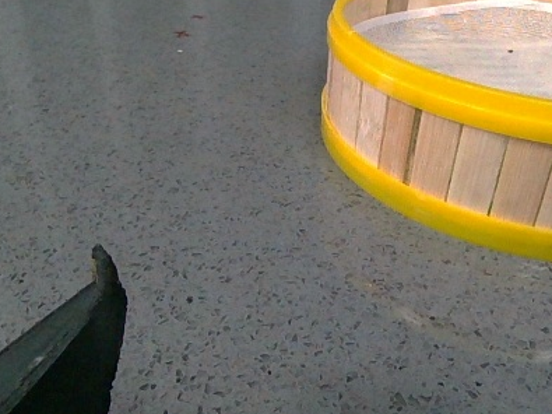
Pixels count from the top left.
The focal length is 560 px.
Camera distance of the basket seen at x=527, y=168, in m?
0.206 meters
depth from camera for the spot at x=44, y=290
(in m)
0.206 meters
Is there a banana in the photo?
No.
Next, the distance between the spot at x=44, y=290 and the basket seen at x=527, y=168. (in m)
0.184 meters
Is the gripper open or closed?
Can't tell; only one dark finger is in view.
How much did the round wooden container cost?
Can't tell from the photo.
